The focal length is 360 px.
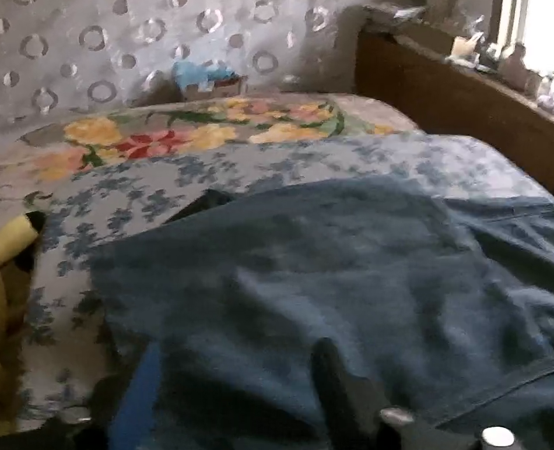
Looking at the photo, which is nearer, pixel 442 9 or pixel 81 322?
pixel 81 322

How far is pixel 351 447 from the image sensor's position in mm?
67

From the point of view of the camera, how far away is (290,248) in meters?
0.254

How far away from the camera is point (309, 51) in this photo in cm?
205.7

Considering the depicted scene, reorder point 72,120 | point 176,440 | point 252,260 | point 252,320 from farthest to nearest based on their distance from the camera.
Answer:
point 72,120
point 252,260
point 252,320
point 176,440

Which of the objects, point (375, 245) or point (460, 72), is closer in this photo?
point (375, 245)

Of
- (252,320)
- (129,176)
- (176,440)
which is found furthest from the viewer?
(129,176)

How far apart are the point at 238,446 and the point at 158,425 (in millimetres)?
44

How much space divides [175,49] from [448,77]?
147.0cm

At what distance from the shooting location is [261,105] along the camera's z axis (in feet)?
4.494

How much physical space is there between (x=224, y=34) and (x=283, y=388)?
2.088 m

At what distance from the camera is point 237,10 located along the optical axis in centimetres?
179.2

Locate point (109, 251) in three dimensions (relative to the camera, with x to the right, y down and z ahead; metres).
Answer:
(-0.107, 0.016, 0.214)

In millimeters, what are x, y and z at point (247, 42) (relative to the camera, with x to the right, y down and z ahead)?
(-146, -1084, 1927)

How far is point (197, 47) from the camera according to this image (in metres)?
1.848

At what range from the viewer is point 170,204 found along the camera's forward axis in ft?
1.121

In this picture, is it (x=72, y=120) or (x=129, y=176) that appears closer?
(x=129, y=176)

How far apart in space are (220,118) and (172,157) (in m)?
0.860

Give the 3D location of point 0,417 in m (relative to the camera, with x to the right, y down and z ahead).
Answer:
(-0.343, 0.238, 0.303)

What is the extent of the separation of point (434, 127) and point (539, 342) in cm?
180.6

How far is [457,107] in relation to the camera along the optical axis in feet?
5.219

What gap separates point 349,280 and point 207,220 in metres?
0.106

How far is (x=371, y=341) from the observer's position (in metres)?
0.207
